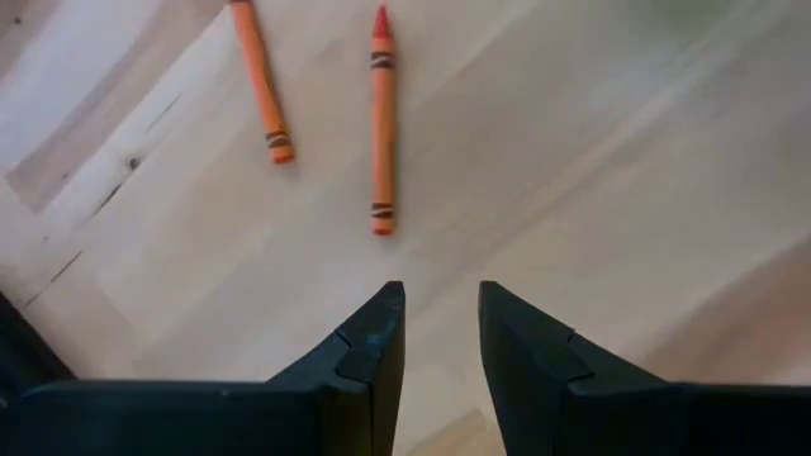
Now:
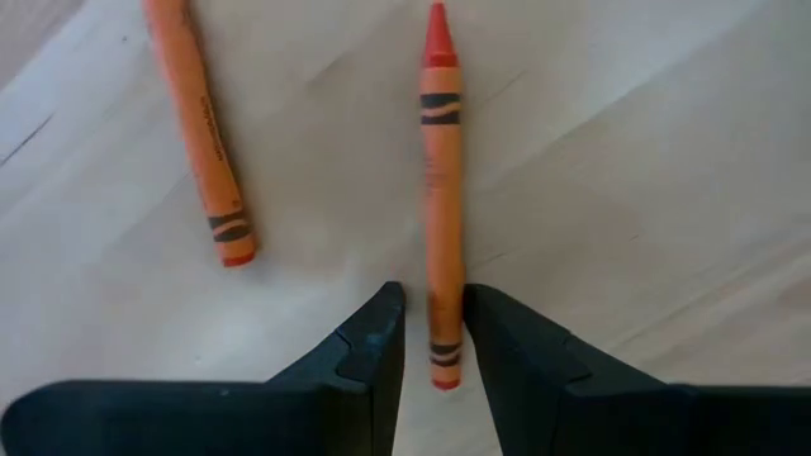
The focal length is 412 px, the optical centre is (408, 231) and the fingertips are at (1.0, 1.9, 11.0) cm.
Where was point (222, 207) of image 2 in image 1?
[273, 127]
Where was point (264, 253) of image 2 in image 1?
[297, 160]
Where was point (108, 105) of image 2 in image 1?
[213, 82]
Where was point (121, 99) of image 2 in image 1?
[220, 77]
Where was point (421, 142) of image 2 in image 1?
[370, 79]
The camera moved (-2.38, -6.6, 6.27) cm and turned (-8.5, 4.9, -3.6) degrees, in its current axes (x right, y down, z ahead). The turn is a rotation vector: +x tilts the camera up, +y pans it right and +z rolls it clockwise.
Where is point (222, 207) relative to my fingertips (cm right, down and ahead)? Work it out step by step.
Same point in image 1: (273, 127)
Lens distortion: small
Without the rotation = (273, 127) rotated by (8.5, -4.9, 3.6) degrees = (234, 44)
Disparity in y = 44 - 207 = -163 px
Pixels from centre = 44 - 231 = -187 px
Depth = (focal length * move down - pixels from centre * move ahead) / disparity = (412 * (-6.6) - (-187) * 6.27) / (-163) = (-2719.2 - (-1172.49)) / (-163) = -1546.71 / (-163) = 9.5 cm
Right of the camera = (x - centre x) * depth / focal length = (222 - 408) * 9.5 / 412 = -4.3 cm
Down from the camera = (y - centre y) * depth / focal length = (207 - 231) * 9.5 / 412 = -0.6 cm
Offset = (right, down, depth) - fingertips = (-4.3, -0.6, 9.5) - (1.0, 1.9, 11.0) = (-5.3, -2.5, -1.5) cm
Between the fingers? no
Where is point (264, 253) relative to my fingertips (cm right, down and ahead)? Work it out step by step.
Same point in image 1: (297, 160)
Lens distortion: small
Without the rotation = (297, 160) rotated by (8.5, -4.9, 3.6) degrees = (260, 83)
Disparity in y = 83 - 253 = -170 px
Pixels from centre = 83 - 231 = -148 px
Depth = (focal length * move down - pixels from centre * move ahead) / disparity = (412 * (-6.6) - (-148) * 6.27) / (-170) = (-2719.2 - (-927.96)) / (-170) = -1791.24 / (-170) = 10.5 cm
Right of the camera = (x - centre x) * depth / focal length = (264 - 408) * 10.5 / 412 = -3.7 cm
Down from the camera = (y - centre y) * depth / focal length = (253 - 231) * 10.5 / 412 = 0.6 cm
Offset = (right, down, depth) - fingertips = (-3.7, 0.6, 10.5) - (1.0, 1.9, 11.0) = (-4.7, -1.3, -0.5) cm
Between the fingers? maybe
